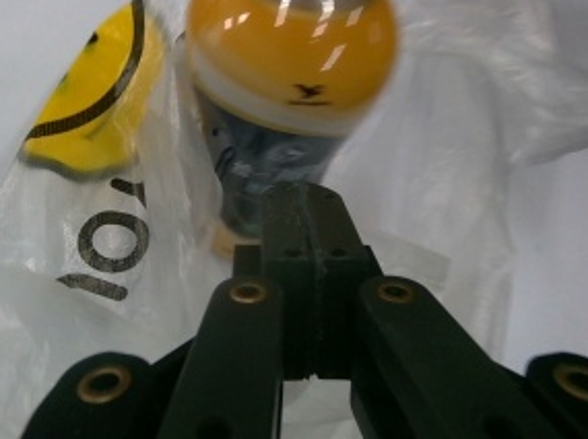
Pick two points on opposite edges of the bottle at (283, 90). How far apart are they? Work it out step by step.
Physical span ~ 5.2 cm
Opposite edges: (199, 104), (388, 74)
Span in pixels = sqrt((388 - 199)**2 + (104 - 74)**2) = 191 px
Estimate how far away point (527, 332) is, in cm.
21.4
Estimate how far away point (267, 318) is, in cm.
6.6
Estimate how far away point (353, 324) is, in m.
0.078
